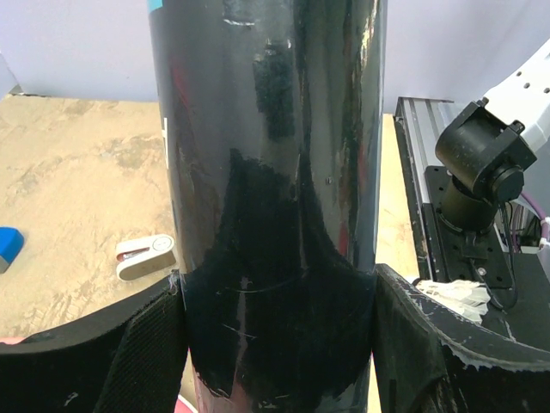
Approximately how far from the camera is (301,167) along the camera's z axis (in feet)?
0.29

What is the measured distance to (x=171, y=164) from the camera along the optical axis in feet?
0.33

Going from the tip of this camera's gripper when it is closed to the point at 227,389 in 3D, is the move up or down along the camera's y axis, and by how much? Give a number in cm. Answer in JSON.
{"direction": "down", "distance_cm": 2.8}

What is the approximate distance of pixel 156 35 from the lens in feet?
0.30

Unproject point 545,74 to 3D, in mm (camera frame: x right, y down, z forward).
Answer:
(247, -121, 314)

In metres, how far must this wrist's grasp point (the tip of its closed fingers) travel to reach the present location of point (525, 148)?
0.30

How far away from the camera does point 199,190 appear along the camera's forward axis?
0.10m

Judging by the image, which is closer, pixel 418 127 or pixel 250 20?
pixel 250 20

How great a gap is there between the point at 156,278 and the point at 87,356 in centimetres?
36.3

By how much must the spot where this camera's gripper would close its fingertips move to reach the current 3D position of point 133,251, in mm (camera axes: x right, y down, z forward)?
(-160, 23, 271)

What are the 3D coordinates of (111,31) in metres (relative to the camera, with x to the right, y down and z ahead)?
(-0.278, -0.298, 0.658)

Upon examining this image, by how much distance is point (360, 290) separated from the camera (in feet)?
0.35

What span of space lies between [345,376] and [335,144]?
0.231 feet

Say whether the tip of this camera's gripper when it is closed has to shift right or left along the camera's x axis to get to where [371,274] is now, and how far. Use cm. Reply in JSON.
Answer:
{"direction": "right", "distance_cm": 2.3}

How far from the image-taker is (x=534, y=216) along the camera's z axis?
0.44 m

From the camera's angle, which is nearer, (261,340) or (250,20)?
(250,20)

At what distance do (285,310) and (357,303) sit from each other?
23 mm

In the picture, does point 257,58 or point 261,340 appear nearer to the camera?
point 257,58

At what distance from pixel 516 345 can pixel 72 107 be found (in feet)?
2.49

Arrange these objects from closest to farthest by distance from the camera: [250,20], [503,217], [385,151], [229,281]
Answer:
[250,20], [229,281], [503,217], [385,151]

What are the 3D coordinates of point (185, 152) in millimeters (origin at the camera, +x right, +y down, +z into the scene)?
(-22, -13, 94)

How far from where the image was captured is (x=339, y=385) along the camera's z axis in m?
0.11

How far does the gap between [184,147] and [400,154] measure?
0.52 metres

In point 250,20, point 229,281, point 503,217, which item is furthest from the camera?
point 503,217

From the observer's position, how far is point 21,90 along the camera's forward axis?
30.30 inches

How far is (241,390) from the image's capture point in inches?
4.29
